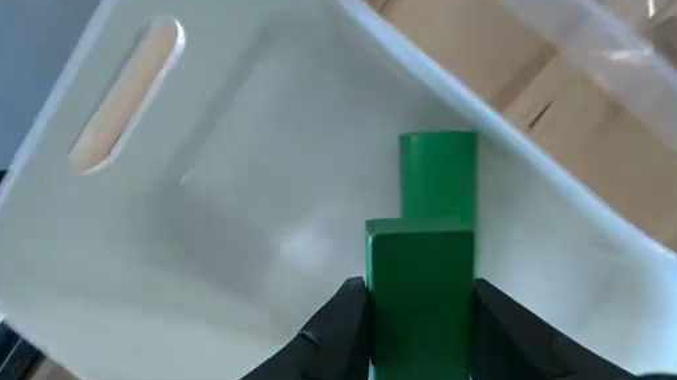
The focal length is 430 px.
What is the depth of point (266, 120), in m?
0.186
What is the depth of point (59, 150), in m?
0.124
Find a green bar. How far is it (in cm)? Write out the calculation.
Pixel: (436, 152)
Endpoints: (401, 180), (475, 180)
Size in pixels = 475 - 401 = 74 px
True size: about 2.8 cm
Distance = focal length * true size / size in pixels = 430 * 2.8 / 74 = 16.3 cm
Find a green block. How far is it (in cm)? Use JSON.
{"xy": [418, 249], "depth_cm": 9.0}
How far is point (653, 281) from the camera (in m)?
0.167
